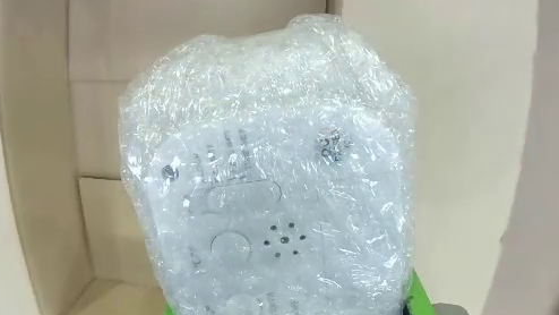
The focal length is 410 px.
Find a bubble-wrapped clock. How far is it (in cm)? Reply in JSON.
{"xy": [266, 220], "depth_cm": 10.5}
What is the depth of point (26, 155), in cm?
30.5
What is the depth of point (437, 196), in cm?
24.8
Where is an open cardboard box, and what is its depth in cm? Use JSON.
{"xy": [34, 141], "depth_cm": 31.4}
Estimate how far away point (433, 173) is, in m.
0.243
